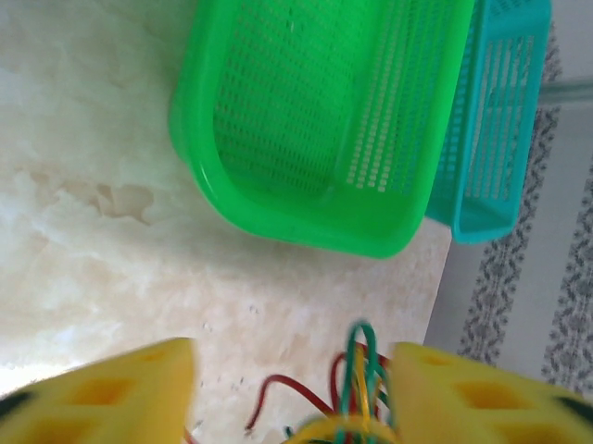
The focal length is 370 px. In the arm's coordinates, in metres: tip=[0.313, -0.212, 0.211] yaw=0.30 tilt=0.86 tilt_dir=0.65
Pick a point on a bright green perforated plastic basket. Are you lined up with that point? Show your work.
Bright green perforated plastic basket: at (311, 106)
Spot straight below the gripper: (61, 237)
Error right in the image ≈ 0.222 m
Error up in the image ≈ 0.097 m
Image right, in the arm's axes = (cos(yaw), sin(yaw)) = (cos(0.30), sin(0.30)) = (0.955, 0.296)
Image up, in the arm's axes = (-sin(yaw), cos(yaw)) = (-0.296, 0.955)
Move = error right × image right + error up × image up = 0.222 × (0.955, 0.296) + 0.097 × (-0.296, 0.955) = (0.183, 0.158) m
New position = tip + move = (0.313, -0.212) + (0.183, 0.158) = (0.496, -0.054) m
Length of the move = √(0.183² + 0.158²) = 0.242 m
Lined up (within 0.02 m)? 0.242 ≥ 0.02, so no
